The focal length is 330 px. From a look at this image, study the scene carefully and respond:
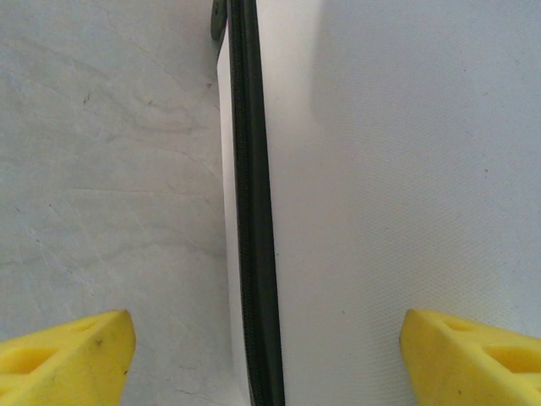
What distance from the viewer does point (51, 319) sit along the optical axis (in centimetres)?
22.9

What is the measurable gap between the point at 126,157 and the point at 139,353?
0.514 feet

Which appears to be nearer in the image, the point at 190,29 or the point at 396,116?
the point at 396,116

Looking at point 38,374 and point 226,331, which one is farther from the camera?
point 226,331

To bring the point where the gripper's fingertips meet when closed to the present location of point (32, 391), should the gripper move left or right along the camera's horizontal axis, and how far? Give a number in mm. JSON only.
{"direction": "left", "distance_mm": 40}

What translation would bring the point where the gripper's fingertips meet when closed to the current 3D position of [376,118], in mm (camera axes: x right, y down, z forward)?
(38, -65, 23)

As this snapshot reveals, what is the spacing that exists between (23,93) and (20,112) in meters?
0.02

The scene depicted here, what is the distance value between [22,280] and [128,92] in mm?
177

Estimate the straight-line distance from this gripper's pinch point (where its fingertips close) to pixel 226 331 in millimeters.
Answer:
189

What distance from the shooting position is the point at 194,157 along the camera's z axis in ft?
1.00

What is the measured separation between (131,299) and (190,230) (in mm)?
71

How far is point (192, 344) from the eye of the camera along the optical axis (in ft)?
0.84

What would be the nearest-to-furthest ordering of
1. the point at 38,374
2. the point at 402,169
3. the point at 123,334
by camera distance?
the point at 38,374
the point at 123,334
the point at 402,169

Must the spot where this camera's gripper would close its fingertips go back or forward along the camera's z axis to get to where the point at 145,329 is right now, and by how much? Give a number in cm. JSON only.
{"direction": "forward", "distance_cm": 15.5}

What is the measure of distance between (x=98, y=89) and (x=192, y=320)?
21.7 centimetres

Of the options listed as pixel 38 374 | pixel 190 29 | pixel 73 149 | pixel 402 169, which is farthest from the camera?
pixel 190 29

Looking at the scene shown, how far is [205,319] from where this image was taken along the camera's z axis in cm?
26.4

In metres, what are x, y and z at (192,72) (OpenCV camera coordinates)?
(-0.074, -0.132, 0.332)

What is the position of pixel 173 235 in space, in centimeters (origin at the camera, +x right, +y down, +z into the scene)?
(-7.6, 2.6, 27.6)

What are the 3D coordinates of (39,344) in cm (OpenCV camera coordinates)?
(-4.8, 3.0, 7.0)

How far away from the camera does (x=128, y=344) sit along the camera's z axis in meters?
0.09

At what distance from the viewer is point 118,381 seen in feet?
0.28

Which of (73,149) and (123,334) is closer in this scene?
(123,334)

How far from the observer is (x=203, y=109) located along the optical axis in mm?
323

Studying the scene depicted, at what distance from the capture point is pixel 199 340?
25.8 centimetres

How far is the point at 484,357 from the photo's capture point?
64 millimetres

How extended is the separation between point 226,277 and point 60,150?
0.17m
